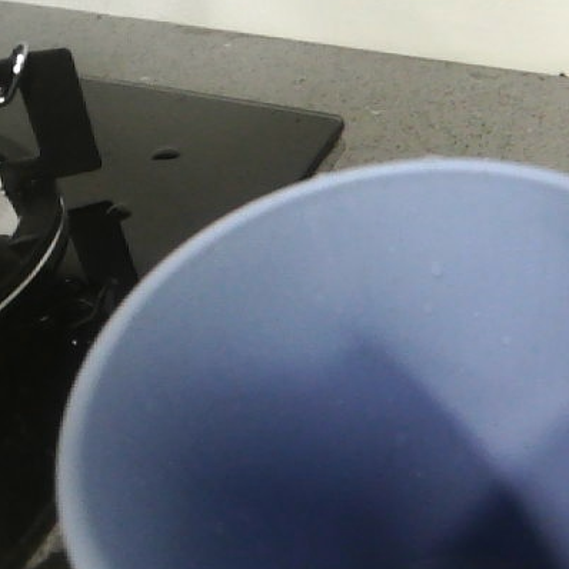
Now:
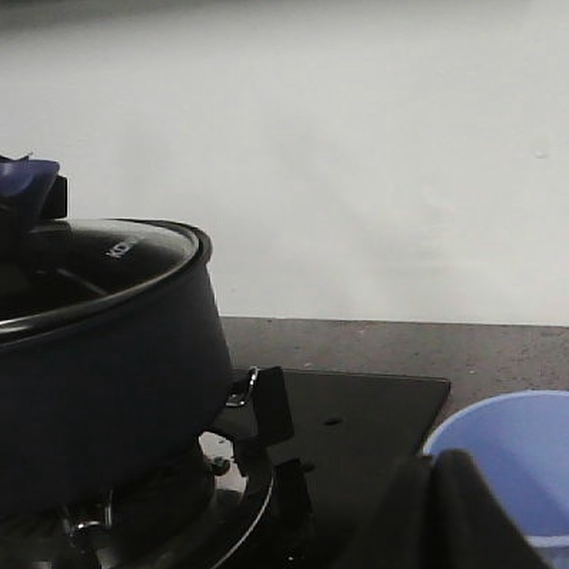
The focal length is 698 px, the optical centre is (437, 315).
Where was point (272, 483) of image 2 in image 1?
[60, 230]
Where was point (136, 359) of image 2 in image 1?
out of view
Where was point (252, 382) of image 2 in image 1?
[18, 67]
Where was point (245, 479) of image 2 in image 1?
[17, 220]
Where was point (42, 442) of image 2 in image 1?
out of view
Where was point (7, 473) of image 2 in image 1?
out of view
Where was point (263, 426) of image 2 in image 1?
[47, 145]
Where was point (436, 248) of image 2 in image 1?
out of view
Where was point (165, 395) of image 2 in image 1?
out of view
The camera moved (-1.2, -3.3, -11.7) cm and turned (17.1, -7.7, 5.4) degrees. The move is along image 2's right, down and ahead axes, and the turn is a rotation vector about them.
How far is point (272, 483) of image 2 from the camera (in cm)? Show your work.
Match in image 1: (60, 230)
Lens distortion: small
With the camera's turn undone = (60, 230) rotated by (-17.1, 7.7, -5.4) degrees = (173, 469)
Parallax in x = 173 − 272 = -99 px
Pixels from centre = 173 − 437 = -264 px
Depth = (focal length × move right − pixels from centre × move ahead) ÷ parallax = (698 × (-1.2) − (-264) × (-11.7)) ÷ (-99) = (-837.6 − 3088.8) ÷ (-99) = -3926.4 ÷ (-99) = 39.7 cm
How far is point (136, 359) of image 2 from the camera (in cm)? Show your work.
Match in image 1: out of view, so can't triangulate
Estimated depth ≈ 30.6 cm
